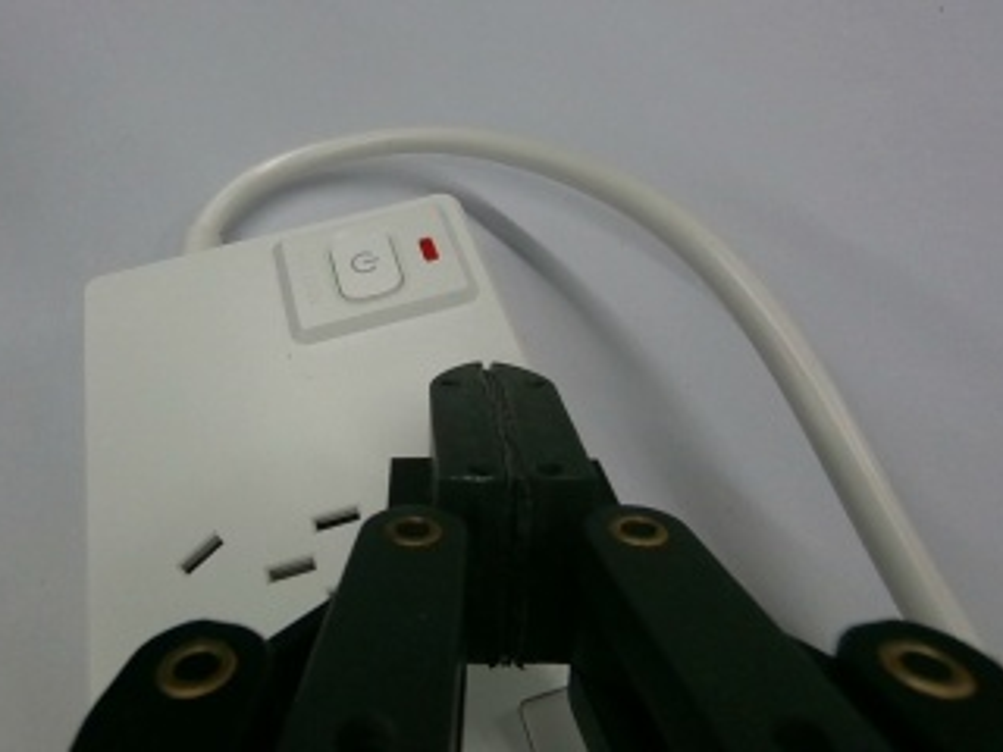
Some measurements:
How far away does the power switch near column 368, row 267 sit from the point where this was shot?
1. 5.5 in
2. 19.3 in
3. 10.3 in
1.
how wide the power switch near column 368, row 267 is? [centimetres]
1.2 cm
